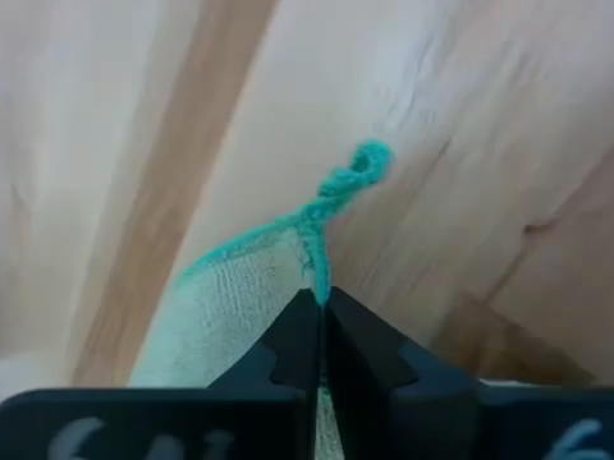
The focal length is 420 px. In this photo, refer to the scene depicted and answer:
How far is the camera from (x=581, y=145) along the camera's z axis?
0.340ft

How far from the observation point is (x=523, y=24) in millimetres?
103

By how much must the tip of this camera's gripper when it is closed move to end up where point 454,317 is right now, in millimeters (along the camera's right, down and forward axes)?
(41, 6, 15)

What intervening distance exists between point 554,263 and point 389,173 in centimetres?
4.9

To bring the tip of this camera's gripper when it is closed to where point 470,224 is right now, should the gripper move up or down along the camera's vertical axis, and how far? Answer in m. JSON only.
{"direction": "up", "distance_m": 0.022}

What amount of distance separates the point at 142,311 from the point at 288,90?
11.7 cm

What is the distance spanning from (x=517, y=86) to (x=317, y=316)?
7.6 centimetres

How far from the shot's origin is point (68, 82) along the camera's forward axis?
0.170m

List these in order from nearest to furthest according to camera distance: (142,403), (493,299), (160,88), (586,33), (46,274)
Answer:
(142,403) < (586,33) < (493,299) < (160,88) < (46,274)

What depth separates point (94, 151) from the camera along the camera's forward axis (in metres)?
0.172

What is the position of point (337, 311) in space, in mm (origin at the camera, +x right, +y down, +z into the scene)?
(6, 17, 89)

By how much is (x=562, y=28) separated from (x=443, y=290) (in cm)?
7.2

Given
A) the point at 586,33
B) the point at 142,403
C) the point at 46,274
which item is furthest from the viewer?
the point at 46,274

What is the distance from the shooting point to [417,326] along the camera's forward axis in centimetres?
13.0

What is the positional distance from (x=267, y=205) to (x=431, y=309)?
63 millimetres

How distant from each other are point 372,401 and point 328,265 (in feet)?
0.231

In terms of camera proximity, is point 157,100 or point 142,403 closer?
point 142,403

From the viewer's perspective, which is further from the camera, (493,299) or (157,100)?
(157,100)

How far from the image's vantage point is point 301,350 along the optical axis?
0.229 feet

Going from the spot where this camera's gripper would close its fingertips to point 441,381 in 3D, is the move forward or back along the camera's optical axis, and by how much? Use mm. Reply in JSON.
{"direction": "back", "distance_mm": 49}

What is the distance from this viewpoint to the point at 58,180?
0.611ft

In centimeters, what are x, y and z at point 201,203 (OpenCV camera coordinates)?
(-4.0, -1.0, 15.4)

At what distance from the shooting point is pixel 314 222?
0.443 ft

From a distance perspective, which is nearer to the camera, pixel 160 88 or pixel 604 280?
pixel 604 280

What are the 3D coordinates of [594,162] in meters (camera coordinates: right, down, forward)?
(0.069, -0.016, 0.104)

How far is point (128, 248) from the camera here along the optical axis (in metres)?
0.176

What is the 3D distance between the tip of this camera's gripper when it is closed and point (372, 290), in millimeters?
30
